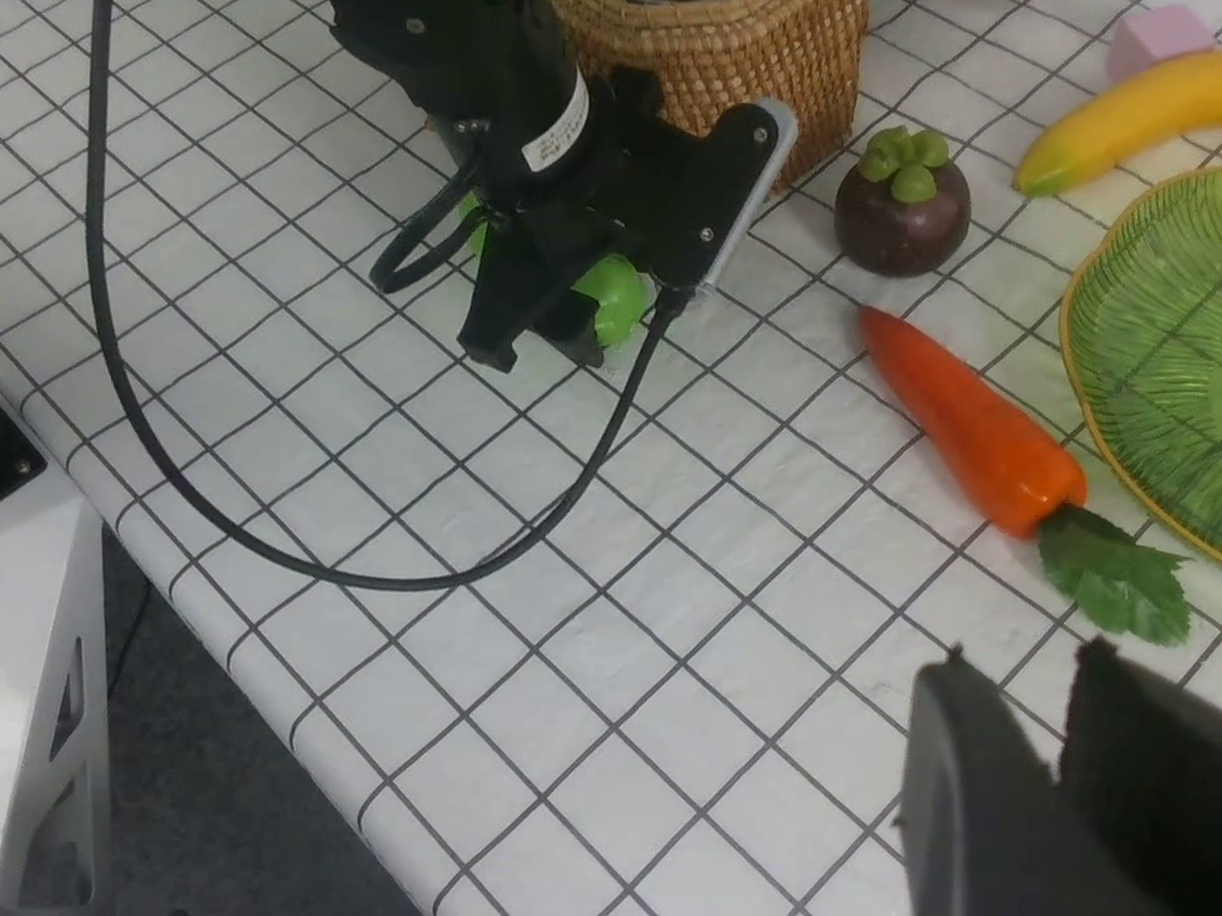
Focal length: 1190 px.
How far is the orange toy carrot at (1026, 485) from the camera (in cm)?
50.8
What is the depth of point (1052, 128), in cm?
60.8
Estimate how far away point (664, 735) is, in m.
0.48
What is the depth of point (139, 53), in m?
0.77
